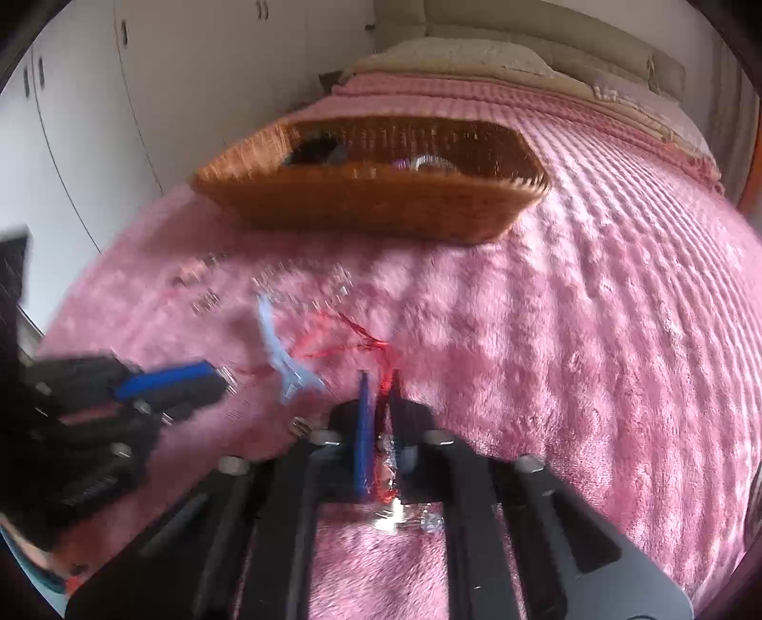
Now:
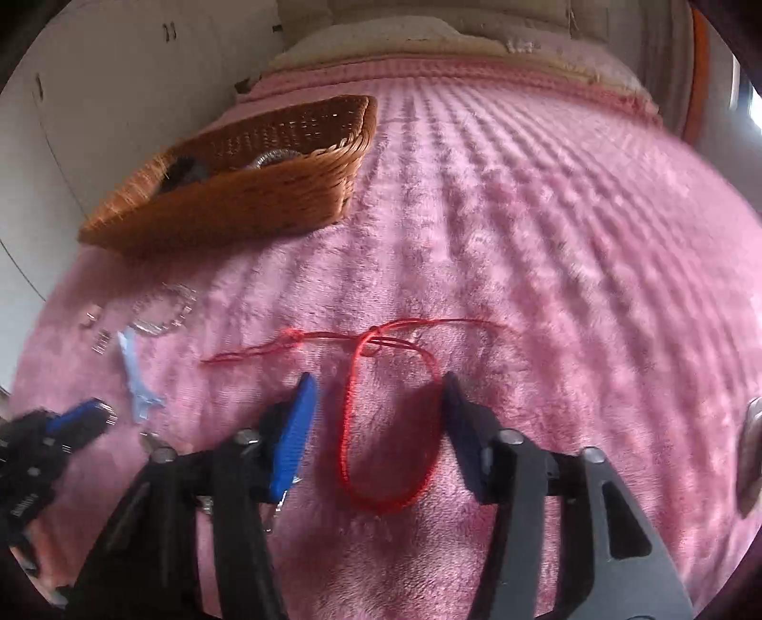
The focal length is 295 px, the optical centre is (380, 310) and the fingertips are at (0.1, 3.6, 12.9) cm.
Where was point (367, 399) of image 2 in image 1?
[543, 404]
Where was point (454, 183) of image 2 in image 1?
[581, 230]
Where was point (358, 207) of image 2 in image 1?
[509, 233]
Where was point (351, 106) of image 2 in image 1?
[500, 136]
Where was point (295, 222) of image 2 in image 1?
[463, 234]
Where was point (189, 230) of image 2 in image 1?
[334, 212]
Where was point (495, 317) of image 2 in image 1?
[622, 353]
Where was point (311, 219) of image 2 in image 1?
[477, 235]
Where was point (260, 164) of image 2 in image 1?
[419, 169]
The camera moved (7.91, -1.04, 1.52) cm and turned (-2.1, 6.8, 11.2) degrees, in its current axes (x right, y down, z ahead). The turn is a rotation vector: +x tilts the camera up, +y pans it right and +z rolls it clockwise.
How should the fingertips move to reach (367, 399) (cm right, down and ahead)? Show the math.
Match in image 1: (543, 404)
Lens distortion: too large to triangulate
Estimated depth ≈ 11.9 cm
Right of the camera = (x − centre x) × depth ÷ focal length = (367 − 380) × 11.9 ÷ 295 = -0.5 cm
Down from the camera = (y − centre y) × depth ÷ focal length = (399 − 310) × 11.9 ÷ 295 = 3.6 cm
Offset = (right, down, depth) − fingertips = (-0.5, 3.6, 11.9) − (0.1, 3.6, 12.9) = (-0.6, 0.0, -1.0) cm
Would closing now pinch that exact spot? yes
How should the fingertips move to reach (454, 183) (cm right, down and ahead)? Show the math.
Match in image 1: (581, 230)
Lens distortion: too large to triangulate
Estimated depth ≈ 21.5 cm
Right of the camera ≈ 5.9 cm
Down from the camera ≈ -10.1 cm
Offset = (right, down, depth) − fingertips = (5.9, -10.1, 21.5) − (0.1, 3.6, 12.9) = (5.8, -13.7, 8.6) cm
Would closing now pinch that exact spot? no
